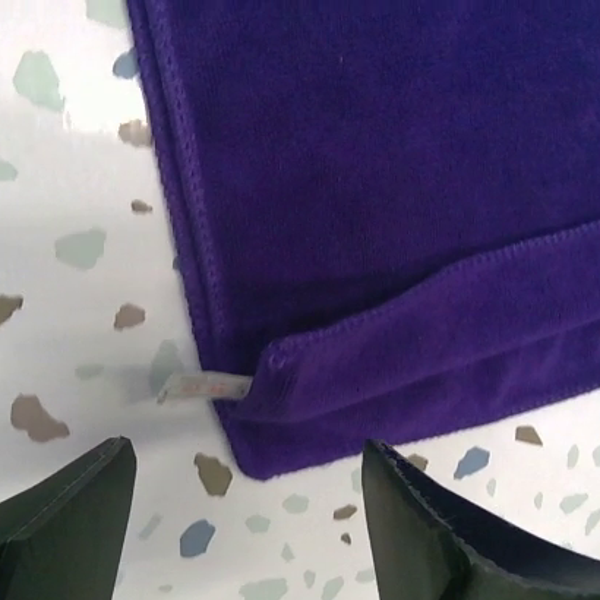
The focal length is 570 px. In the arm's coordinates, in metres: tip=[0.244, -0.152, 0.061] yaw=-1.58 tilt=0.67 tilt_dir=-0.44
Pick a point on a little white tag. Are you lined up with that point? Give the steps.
Little white tag: at (192, 385)
Where the gripper would land, going straight down: (207, 397)
Offset right in the image ~ -0.004 m
Offset up in the image ~ 0.005 m
Image right, in the arm's axes = (cos(yaw), sin(yaw)) = (cos(-1.58), sin(-1.58)) = (-0.009, -1.000)
Image up, in the arm's axes = (-sin(yaw), cos(yaw)) = (1.000, -0.009)
Move = offset right * image right + offset up * image up = -0.004 * (-0.009, -1.000) + 0.005 * (1.000, -0.009) = (0.005, 0.004) m
New position = tip + move = (0.244, -0.152) + (0.005, 0.004) = (0.249, -0.148) m
Length of the move = sqrt(0.005**2 + 0.004**2) = 0.006 m
Lined up (within 0.02 m)? 0.006 < 0.02, so yes
